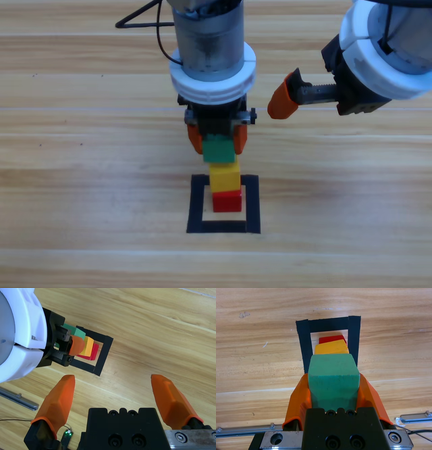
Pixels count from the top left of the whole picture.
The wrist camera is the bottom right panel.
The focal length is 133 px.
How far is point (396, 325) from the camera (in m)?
0.216
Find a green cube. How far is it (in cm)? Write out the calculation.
Position in the image: (333, 379)
Endpoints: (308, 383), (359, 381)
Size in pixels = sqrt((359 - 308)^2 + (383 - 381)^2) = 51 px
Physical size ≈ 4.1 cm
Distance from the camera = focal length * physical size / size in pixels = 133 * 4.1 / 51 = 10.7 cm
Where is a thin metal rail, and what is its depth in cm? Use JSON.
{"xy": [243, 429], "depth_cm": 33.0}
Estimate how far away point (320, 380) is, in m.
0.105
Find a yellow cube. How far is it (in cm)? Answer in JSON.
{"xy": [330, 348], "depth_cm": 16.6}
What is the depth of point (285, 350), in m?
0.233
